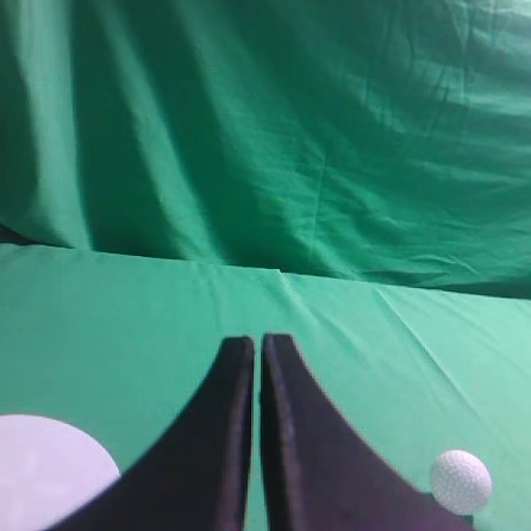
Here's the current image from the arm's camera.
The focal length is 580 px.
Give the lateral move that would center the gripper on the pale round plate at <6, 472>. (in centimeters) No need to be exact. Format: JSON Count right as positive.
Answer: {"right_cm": -15}
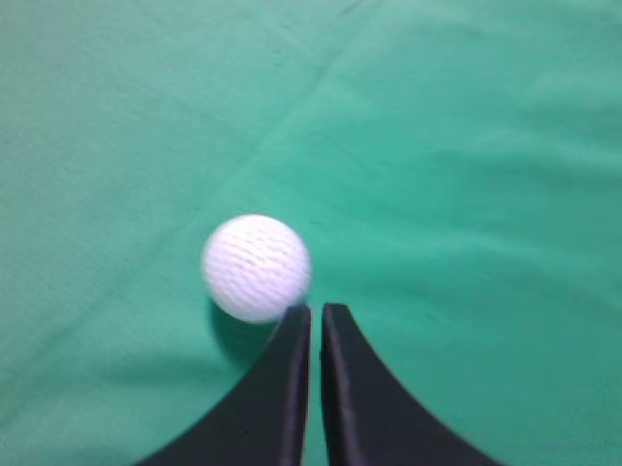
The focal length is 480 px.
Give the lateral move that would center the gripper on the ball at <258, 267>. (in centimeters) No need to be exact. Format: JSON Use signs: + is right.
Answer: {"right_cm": -2}
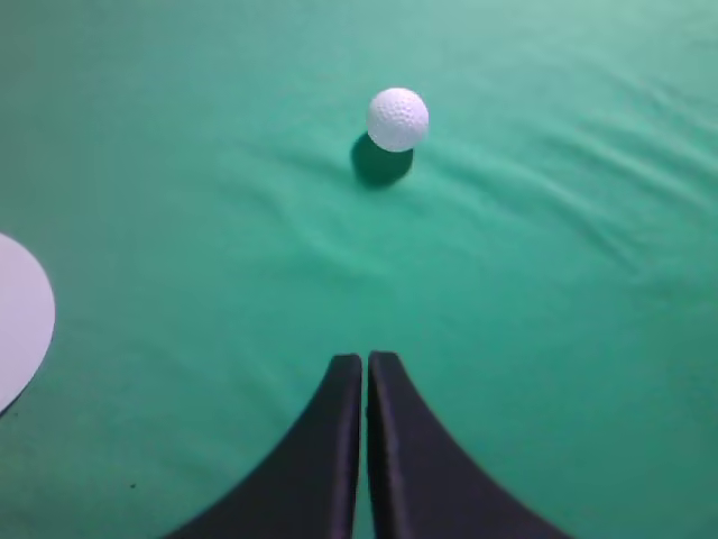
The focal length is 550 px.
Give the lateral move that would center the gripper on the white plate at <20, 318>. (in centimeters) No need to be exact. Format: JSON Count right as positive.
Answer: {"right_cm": -18}
